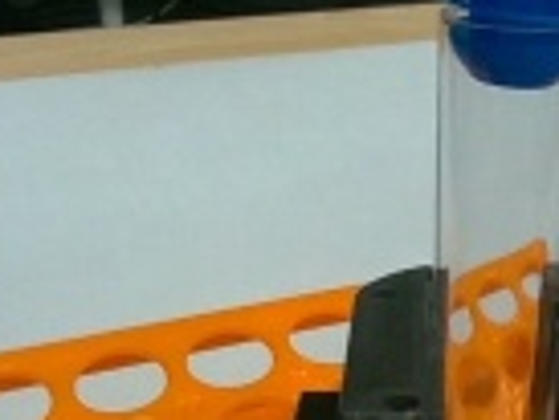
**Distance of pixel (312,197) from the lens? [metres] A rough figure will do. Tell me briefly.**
From the viewpoint of this photo, pixel (312,197) is 0.34 m away.

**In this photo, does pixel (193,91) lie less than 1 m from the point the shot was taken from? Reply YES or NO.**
YES

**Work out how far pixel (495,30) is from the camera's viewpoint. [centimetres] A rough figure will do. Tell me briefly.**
The distance from the camera to pixel (495,30) is 7 cm.

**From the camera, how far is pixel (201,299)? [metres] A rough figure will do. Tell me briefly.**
Pixel (201,299) has a depth from the camera of 0.28 m.

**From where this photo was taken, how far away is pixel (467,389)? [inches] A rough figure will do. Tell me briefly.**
The camera sees pixel (467,389) at a depth of 3 in.

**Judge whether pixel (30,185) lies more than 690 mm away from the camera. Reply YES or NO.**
NO

